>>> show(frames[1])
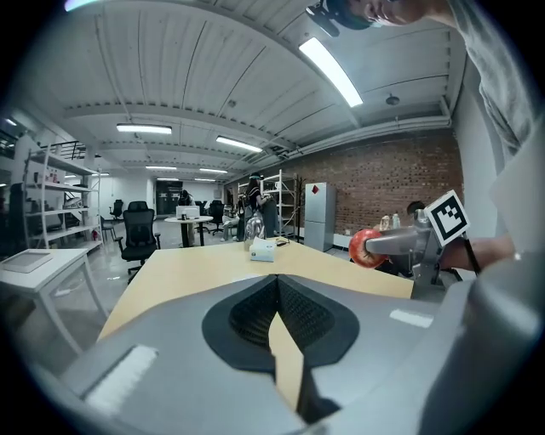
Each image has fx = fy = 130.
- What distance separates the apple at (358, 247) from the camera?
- 0.21 m
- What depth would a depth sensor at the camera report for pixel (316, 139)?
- 3.06 m
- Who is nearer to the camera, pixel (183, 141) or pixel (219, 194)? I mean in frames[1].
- pixel (183, 141)
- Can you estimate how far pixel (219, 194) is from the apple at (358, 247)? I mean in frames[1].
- 6.06 m
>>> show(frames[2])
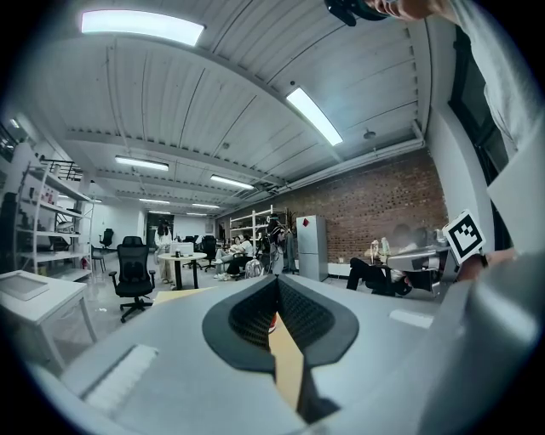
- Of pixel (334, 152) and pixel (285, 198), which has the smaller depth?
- pixel (334, 152)
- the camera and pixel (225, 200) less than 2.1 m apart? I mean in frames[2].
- nope
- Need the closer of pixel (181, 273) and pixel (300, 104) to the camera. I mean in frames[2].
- pixel (300, 104)
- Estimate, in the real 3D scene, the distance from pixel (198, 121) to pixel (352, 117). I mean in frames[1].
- 2.83 m
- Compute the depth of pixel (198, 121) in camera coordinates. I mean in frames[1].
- 1.89 m
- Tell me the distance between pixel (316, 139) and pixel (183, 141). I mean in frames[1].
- 3.70 m
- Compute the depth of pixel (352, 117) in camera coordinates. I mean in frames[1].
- 1.76 m
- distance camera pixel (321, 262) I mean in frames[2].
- 2.63 m
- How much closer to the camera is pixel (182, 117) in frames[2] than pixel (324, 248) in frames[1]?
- 1.19 m
